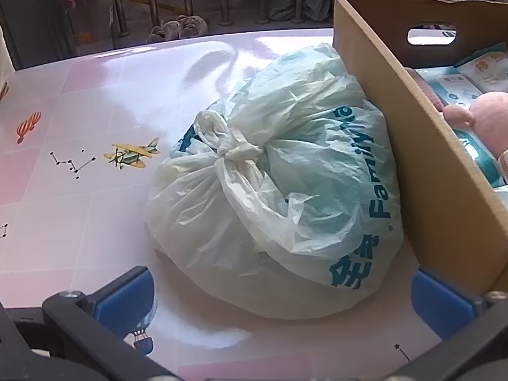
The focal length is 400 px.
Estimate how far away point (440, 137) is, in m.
0.267
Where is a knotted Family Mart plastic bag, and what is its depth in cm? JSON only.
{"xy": [274, 204], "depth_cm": 29.7}
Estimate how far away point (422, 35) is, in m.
0.511
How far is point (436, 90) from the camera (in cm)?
46.8
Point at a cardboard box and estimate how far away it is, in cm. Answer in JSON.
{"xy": [461, 236], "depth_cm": 25.1}
